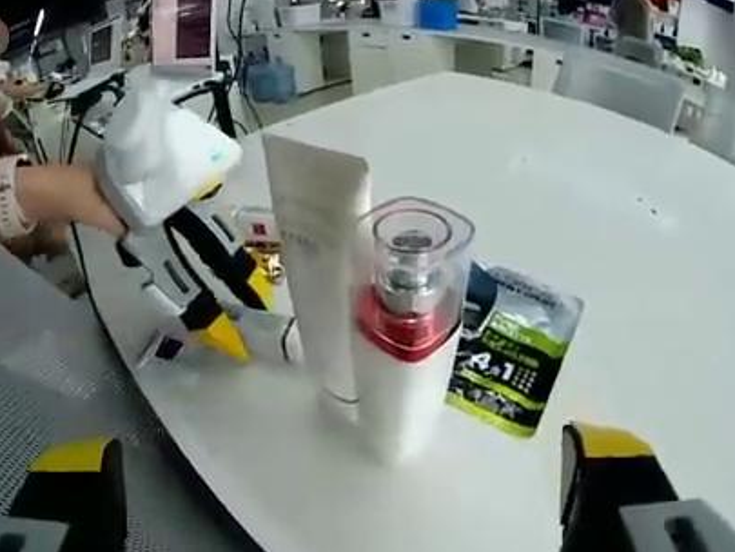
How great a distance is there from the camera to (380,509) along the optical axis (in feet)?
0.658

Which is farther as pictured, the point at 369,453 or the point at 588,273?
the point at 588,273

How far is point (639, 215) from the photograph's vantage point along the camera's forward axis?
433mm

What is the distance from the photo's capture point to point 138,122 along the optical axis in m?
0.154

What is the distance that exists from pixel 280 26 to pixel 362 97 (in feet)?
10.440

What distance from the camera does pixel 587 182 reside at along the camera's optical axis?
1.646 feet

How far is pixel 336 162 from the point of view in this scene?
0.442ft

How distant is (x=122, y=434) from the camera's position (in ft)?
0.763

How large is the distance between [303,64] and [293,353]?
379.4cm

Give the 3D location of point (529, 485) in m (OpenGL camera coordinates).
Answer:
(0.105, -0.134, -0.203)

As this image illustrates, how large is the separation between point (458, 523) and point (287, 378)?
16.2cm

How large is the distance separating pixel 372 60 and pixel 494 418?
9.991 feet

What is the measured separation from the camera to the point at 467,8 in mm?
4320

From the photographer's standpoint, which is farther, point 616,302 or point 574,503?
point 616,302

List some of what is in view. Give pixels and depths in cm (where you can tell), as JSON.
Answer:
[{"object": "mesh chair", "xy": [0, 433]}, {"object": "upright pump bottle", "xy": [409, 324], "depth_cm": 14.3}]

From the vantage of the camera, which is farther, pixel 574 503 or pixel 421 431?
pixel 421 431

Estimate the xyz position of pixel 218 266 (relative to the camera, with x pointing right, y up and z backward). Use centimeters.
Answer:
(-11.6, 0.8, -28.3)

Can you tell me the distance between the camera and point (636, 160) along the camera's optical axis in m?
0.579
